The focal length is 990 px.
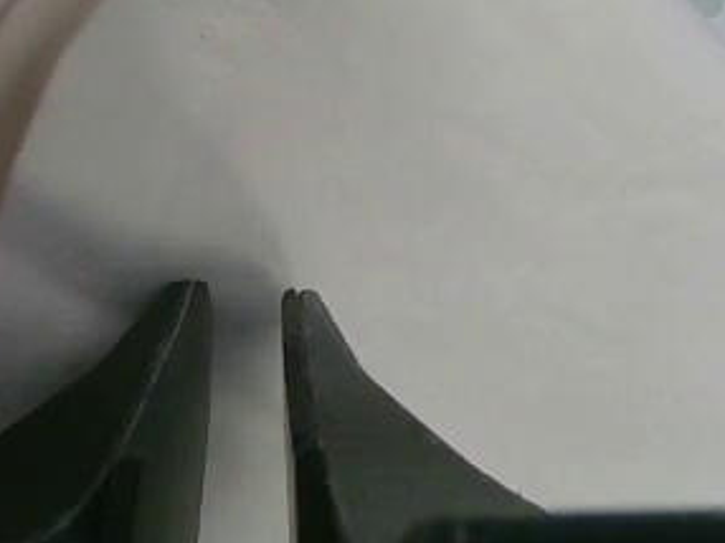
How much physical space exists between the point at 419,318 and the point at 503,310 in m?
0.017

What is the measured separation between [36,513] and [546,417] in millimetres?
131

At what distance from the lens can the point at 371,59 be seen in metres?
0.153

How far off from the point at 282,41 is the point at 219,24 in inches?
0.40

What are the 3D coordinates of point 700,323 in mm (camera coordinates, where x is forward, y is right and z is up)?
(200, 66, -10)

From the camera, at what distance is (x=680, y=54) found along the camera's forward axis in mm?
180

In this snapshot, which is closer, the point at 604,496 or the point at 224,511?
the point at 224,511

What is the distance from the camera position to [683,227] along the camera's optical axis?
0.191 meters

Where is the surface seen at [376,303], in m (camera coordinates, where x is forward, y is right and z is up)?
(0.166, 0.002, -0.005)

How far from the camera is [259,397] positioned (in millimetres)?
162

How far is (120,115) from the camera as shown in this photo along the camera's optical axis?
0.455 feet

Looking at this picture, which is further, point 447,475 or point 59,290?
point 59,290

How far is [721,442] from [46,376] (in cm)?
13.8

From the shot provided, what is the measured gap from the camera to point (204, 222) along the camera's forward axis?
5.87 inches

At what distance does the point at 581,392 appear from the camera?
0.192 m

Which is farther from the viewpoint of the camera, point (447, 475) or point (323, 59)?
point (323, 59)

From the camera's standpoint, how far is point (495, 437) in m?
0.186

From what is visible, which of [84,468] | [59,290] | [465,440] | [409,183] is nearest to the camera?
[84,468]

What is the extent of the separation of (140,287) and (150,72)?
0.032 m

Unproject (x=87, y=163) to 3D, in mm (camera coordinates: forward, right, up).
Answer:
(139, -39, 15)

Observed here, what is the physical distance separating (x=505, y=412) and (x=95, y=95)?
0.309ft

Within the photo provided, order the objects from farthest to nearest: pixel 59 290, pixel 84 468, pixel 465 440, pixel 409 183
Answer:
pixel 465 440, pixel 409 183, pixel 59 290, pixel 84 468

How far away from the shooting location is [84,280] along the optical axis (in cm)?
14.4
